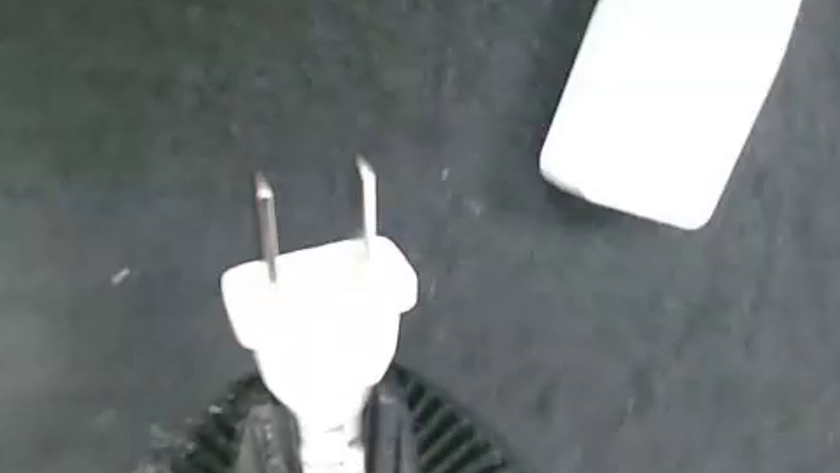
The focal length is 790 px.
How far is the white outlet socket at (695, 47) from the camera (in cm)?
14.1
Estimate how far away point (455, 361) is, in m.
0.170
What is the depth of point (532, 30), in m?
0.146
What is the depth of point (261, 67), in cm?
13.5
